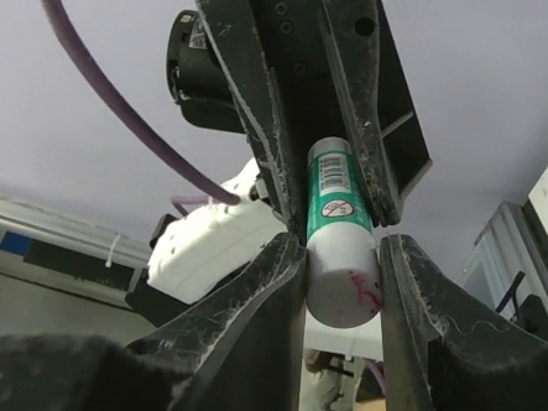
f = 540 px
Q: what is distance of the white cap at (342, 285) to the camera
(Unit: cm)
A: ~13.2 centimeters.
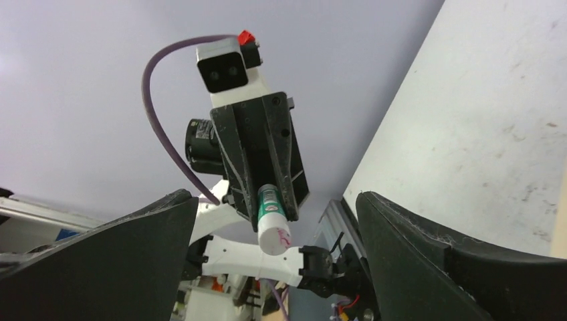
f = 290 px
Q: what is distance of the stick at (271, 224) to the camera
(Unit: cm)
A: ~17.7 centimeters.
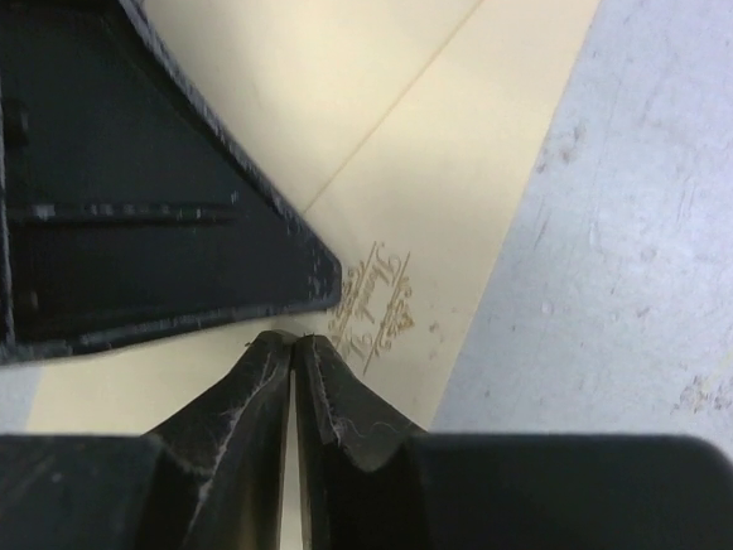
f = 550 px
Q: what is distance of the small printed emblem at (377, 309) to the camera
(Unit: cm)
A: ~15.1 centimeters.
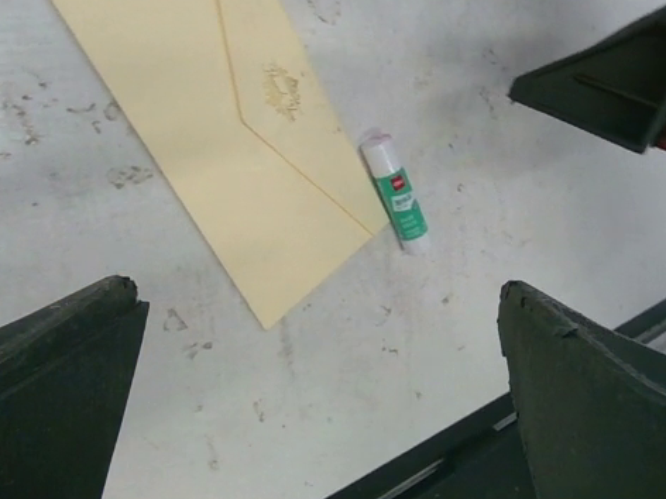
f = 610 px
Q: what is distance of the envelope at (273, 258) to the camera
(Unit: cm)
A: ~35.5 centimeters.
